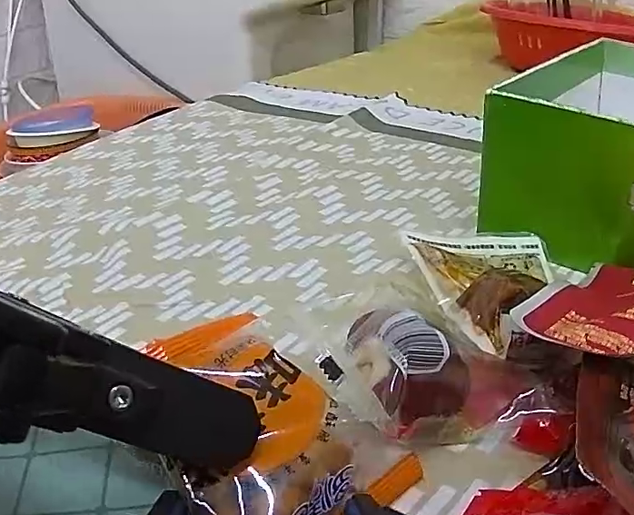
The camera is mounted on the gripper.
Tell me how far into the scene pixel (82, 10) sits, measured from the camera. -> around 865 mm
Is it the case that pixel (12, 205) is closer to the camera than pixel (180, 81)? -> yes
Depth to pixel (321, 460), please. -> around 147 mm
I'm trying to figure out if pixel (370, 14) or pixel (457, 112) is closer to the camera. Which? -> pixel (457, 112)
